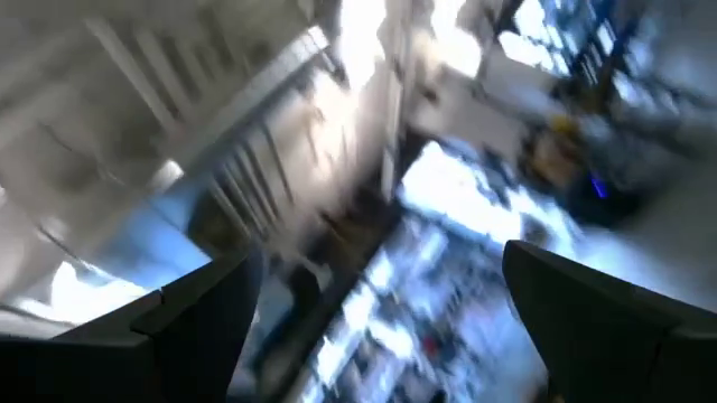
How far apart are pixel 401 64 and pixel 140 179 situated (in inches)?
103.18

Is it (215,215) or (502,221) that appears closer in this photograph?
(215,215)

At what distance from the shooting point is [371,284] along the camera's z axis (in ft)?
13.088

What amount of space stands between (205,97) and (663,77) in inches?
140.06

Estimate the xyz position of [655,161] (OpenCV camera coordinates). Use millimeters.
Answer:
(2454, -331, 2963)

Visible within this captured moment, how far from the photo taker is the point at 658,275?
224.3cm

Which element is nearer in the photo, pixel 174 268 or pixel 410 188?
pixel 174 268

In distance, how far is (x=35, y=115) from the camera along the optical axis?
1.727m

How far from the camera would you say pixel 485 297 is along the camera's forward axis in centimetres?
370.8

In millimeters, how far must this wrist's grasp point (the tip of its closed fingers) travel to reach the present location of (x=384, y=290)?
3965

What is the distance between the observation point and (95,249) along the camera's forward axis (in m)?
2.247

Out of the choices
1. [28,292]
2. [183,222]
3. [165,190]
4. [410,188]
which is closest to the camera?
[28,292]

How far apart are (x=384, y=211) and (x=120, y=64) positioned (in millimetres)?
2920

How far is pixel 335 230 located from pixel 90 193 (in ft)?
8.308

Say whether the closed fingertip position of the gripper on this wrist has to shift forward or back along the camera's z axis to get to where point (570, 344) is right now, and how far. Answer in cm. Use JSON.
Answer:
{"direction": "back", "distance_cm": 2.9}

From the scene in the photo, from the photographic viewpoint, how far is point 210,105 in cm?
242.9

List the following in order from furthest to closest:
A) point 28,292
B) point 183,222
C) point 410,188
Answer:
point 410,188 > point 183,222 > point 28,292

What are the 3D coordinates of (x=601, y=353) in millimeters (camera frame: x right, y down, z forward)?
(48, 30, 72)

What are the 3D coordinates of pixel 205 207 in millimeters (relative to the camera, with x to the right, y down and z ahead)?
(-1159, 42, 2797)

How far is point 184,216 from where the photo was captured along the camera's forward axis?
2671 mm

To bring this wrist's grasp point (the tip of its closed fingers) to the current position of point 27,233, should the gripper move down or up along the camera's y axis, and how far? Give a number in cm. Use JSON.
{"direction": "down", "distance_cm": 14.7}

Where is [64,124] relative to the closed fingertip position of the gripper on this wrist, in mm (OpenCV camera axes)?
(-1492, -411, 1723)

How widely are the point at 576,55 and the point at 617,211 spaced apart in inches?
56.42

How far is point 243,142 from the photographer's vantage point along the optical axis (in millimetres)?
2802

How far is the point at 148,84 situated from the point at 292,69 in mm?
1073

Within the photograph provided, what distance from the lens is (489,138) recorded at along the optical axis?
4017mm

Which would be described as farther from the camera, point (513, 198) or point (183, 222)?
point (513, 198)
